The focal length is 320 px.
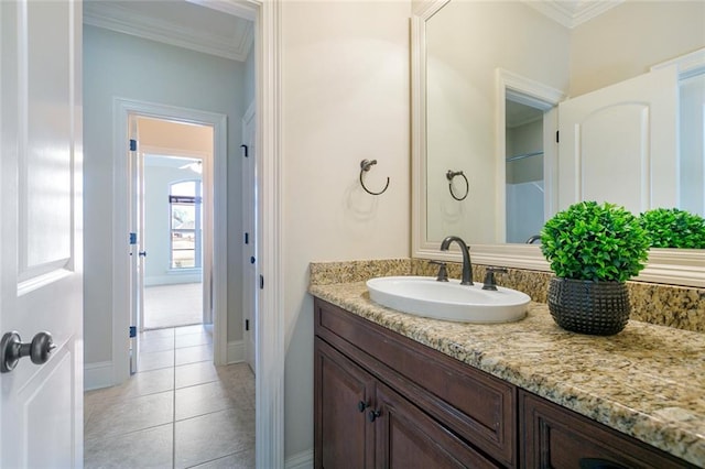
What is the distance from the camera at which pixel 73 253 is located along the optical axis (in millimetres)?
886

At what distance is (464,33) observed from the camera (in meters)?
1.47

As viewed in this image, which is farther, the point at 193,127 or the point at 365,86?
the point at 193,127

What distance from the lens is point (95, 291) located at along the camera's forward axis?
89.0 inches

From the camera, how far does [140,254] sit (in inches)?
129

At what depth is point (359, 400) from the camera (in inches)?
40.9

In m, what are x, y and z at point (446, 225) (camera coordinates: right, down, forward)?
(0.46, -0.05, 1.53)

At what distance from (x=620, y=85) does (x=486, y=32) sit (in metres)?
0.65

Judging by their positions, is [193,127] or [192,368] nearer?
[192,368]

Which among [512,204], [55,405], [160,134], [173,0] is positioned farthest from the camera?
[160,134]

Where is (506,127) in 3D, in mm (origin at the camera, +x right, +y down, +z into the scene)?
(649, -454, 1333)

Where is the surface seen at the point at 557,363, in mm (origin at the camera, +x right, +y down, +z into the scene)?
(368, 232, 566)

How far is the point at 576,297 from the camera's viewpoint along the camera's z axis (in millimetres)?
718

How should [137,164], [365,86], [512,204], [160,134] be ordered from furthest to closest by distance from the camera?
[160,134], [137,164], [365,86], [512,204]

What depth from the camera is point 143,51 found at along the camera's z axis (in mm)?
2406

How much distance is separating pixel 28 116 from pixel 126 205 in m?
2.04

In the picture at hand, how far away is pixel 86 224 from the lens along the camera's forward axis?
2.23 metres

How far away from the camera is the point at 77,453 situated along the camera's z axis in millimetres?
905

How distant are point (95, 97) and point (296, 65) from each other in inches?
71.8

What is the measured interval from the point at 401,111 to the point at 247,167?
1.58 metres

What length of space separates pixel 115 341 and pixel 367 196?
2.21 meters

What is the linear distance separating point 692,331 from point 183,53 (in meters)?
3.28

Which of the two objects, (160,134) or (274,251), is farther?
(160,134)
